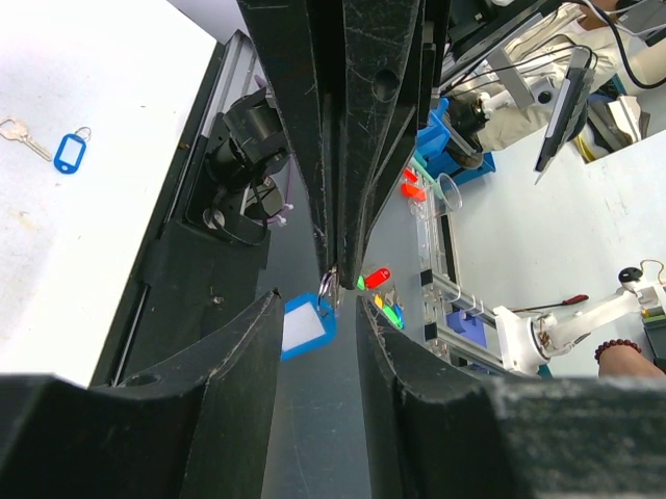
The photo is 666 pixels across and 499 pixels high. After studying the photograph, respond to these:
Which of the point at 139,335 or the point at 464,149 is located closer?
the point at 139,335

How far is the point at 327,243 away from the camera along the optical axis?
158mm

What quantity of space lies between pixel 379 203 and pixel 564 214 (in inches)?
97.87

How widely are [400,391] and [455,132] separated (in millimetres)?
1422

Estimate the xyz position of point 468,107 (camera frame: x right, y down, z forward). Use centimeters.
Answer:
(46.0, -48.9, 135.6)

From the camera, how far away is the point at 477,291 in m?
2.537

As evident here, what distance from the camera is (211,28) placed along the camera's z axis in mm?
681

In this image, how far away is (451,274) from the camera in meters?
2.699

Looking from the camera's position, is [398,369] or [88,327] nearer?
[398,369]

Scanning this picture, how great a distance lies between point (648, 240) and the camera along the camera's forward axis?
6.359 feet

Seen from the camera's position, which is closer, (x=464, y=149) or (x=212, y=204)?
(x=212, y=204)

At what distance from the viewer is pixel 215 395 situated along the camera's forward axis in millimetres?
67

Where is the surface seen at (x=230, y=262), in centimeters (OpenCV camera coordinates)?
(-12.6, 1.0, 51.6)

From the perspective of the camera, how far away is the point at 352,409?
1.874ft

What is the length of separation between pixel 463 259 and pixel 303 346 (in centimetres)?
269.2

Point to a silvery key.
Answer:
(13, 130)

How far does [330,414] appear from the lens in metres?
0.541

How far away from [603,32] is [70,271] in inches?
63.14
